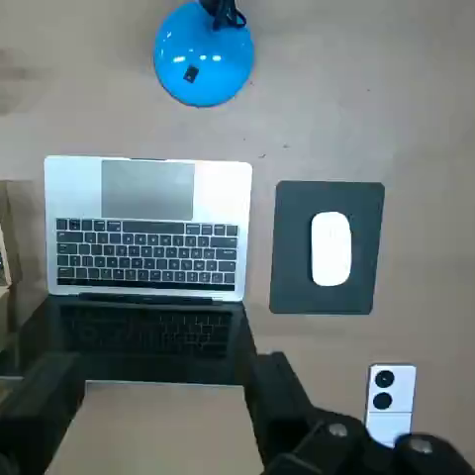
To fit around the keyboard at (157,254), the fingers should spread 101 millimeters.
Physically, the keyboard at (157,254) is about 273 millimeters in length.
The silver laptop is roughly 204 millimeters across.
